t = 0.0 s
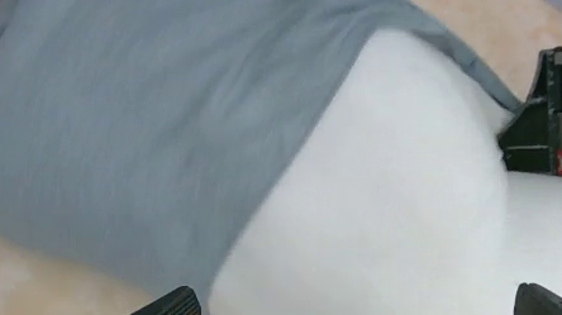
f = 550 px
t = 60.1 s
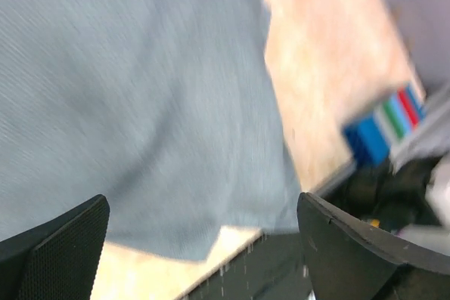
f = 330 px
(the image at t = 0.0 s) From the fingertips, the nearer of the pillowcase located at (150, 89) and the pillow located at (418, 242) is the pillow.
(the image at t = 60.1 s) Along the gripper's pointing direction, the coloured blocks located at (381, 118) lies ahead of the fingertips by 28 centimeters.
